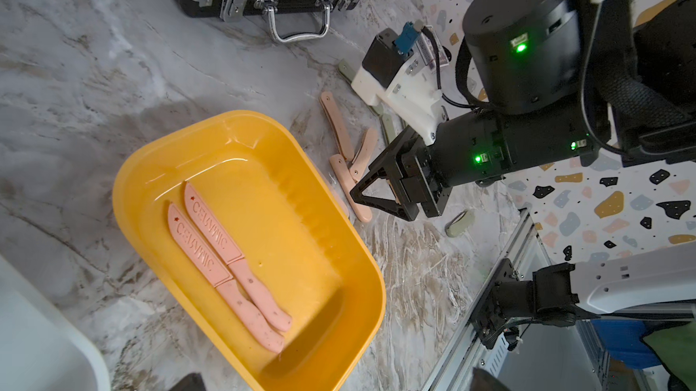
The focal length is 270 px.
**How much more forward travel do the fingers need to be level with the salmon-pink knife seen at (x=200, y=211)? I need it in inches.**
Around 6.8 in to go.

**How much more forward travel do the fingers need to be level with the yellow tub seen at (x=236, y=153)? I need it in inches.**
Around 8.9 in to go.

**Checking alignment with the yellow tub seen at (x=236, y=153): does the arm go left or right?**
It's left for the yellow tub seen at (x=236, y=153).

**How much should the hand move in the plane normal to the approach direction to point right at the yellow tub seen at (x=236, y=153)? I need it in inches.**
Shift 4.2 in to the left and 1.2 in up.

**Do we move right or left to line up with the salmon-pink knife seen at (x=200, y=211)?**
Left, judging by the image.

